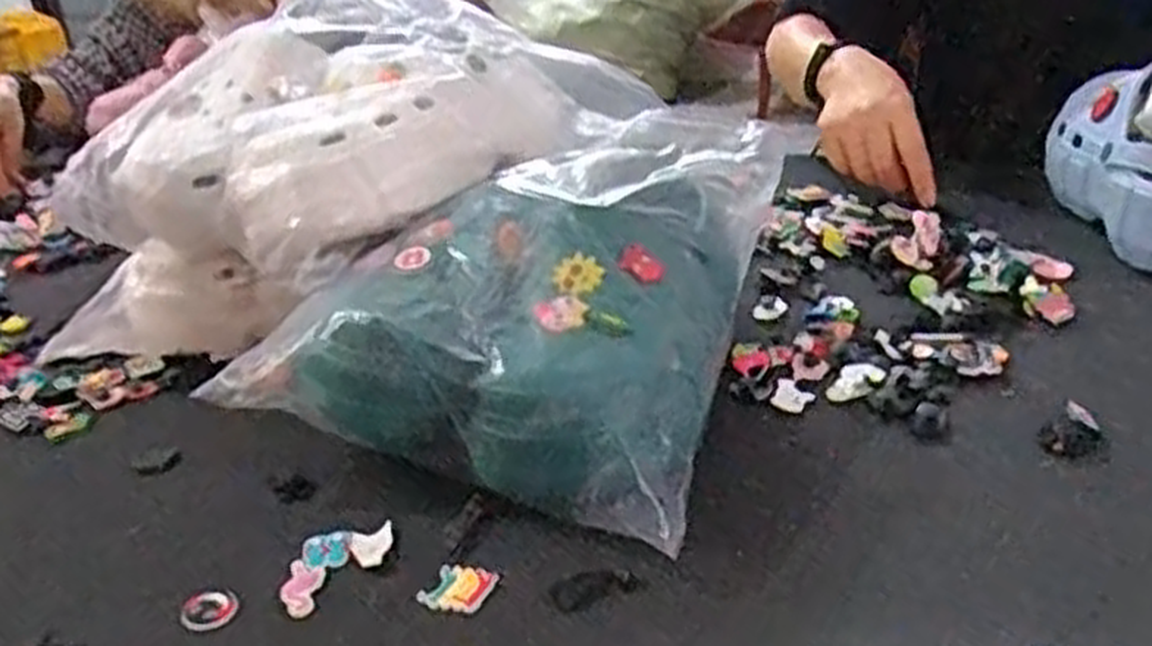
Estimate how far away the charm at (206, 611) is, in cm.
50.8
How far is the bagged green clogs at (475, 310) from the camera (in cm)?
65.0
